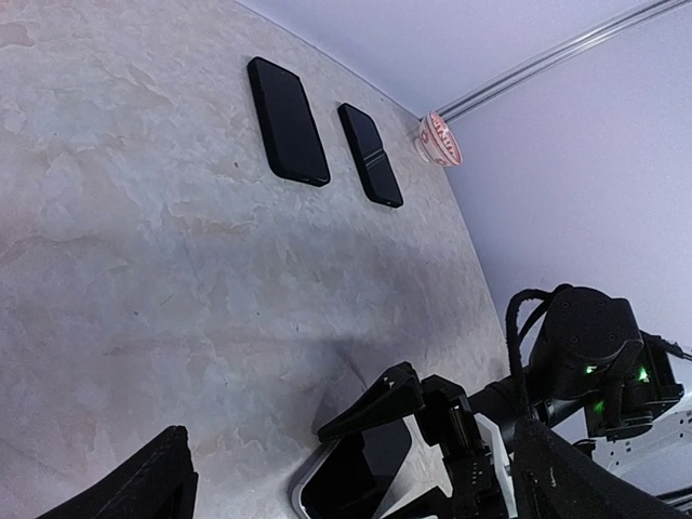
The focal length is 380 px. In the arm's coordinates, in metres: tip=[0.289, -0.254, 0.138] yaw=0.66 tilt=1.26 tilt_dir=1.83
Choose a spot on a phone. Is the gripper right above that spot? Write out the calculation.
Phone: pixel (347, 483)
Where the gripper would land: (157, 456)
Offset right in the picture ≈ 0.146 m
Offset up in the picture ≈ -0.003 m
Picture right, in the arm's axes = (cos(yaw), sin(yaw)) = (cos(0.66), sin(0.66)) = (0.790, 0.613)
Picture up, in the arm's axes = (-sin(yaw), cos(yaw)) = (-0.613, 0.790)
Move = offset right × picture right + offset up × picture up = 0.146 × (0.790, 0.613) + (-0.003) × (-0.613, 0.790) = (0.117, 0.087) m
New position = tip + move = (0.289, -0.254) + (0.117, 0.087) = (0.406, -0.167) m
Length of the move = √(0.117² + 0.087²) = 0.146 m
Lined up (within 0.02 m)? 0.146 ≥ 0.02, so no
